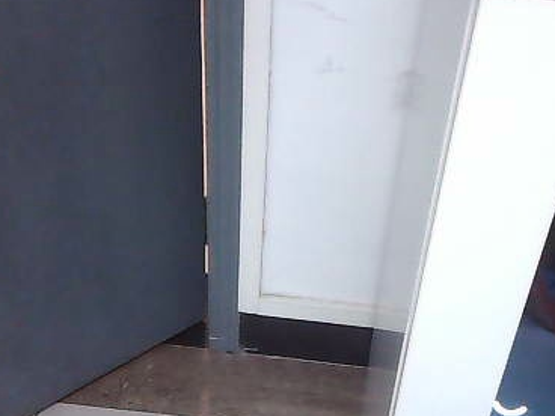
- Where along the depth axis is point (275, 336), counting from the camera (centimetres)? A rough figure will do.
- 151 cm
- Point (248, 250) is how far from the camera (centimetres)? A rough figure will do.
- 141 cm
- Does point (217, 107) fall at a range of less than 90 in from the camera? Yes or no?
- yes
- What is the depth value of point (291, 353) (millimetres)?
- 1522 mm
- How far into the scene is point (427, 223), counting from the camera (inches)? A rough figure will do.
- 17 in
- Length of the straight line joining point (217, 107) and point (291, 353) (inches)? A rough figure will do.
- 23 in
